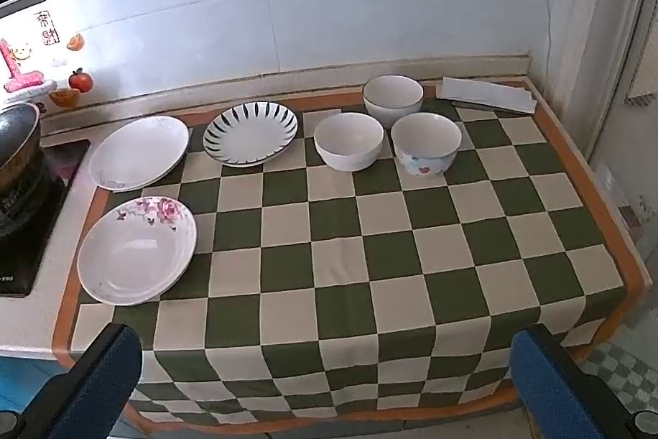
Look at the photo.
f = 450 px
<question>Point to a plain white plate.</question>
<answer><140, 151></answer>
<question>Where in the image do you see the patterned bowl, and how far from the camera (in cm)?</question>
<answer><426, 142>, 73.6 cm</answer>
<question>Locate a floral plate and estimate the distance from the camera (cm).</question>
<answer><136, 250>, 66.5 cm</answer>
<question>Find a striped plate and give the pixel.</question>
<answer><251, 133></answer>
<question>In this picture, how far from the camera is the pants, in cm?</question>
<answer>No pants in view, so I can't say.</answer>
